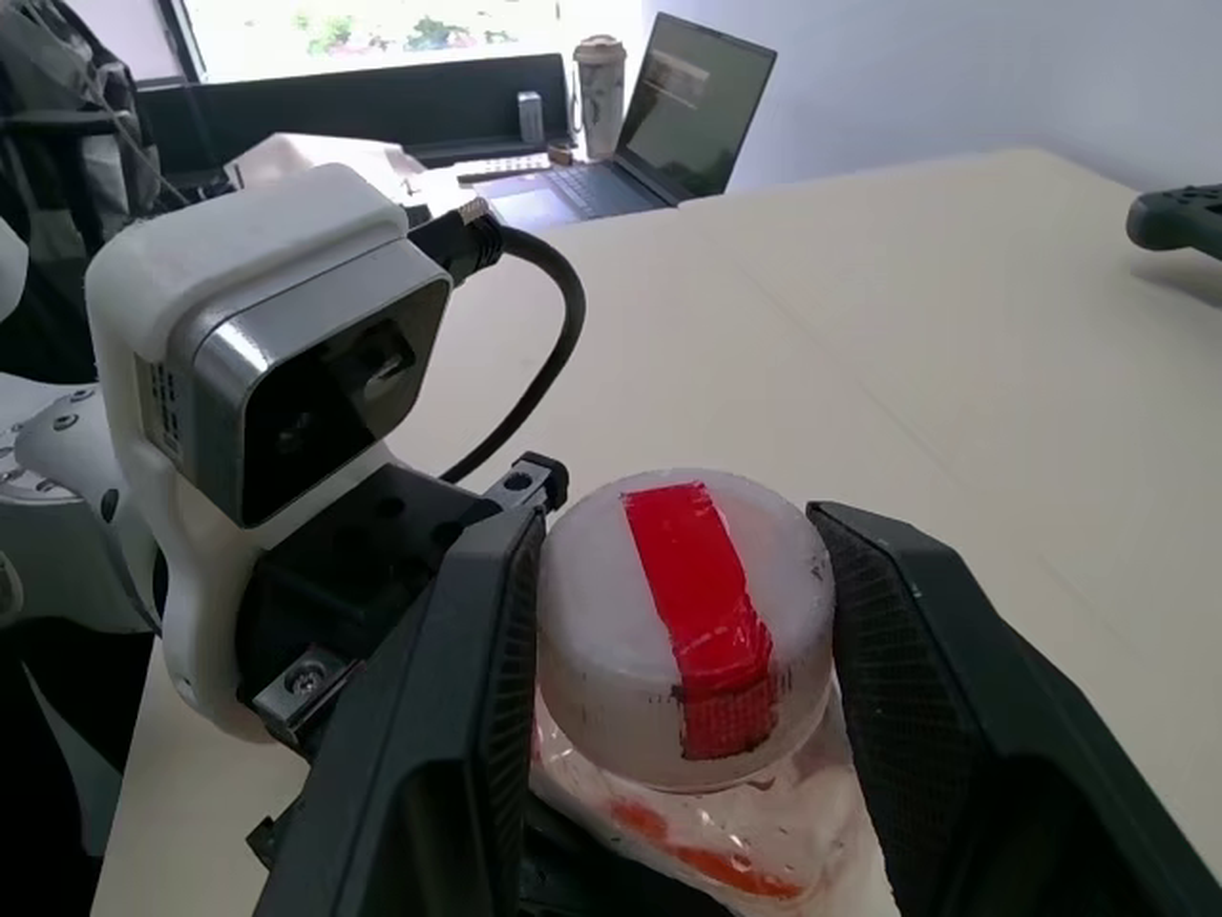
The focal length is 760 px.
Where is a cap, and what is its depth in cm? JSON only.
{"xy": [680, 650], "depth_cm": 8.1}
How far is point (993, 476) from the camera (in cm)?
38.1
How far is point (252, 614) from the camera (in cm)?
14.6
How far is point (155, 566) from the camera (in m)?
0.166
